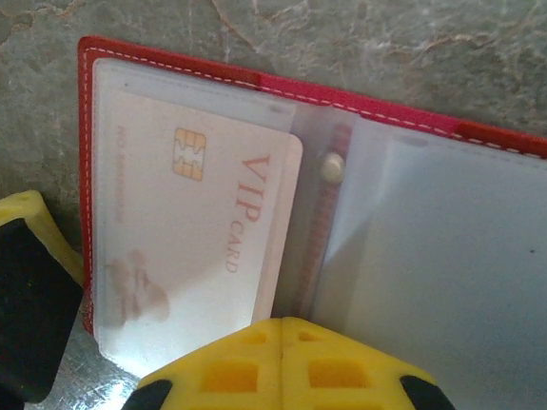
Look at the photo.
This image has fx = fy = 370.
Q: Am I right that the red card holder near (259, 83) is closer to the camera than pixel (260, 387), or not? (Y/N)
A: N
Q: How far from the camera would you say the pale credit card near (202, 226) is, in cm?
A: I'd estimate 10.2 cm.
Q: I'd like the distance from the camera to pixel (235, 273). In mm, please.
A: 101 mm.
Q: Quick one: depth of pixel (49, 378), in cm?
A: It's roughly 12.0 cm from the lens.
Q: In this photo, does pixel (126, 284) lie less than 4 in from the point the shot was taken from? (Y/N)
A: N
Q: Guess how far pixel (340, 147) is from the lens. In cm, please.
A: Pixel (340, 147) sits about 8.0 cm away.
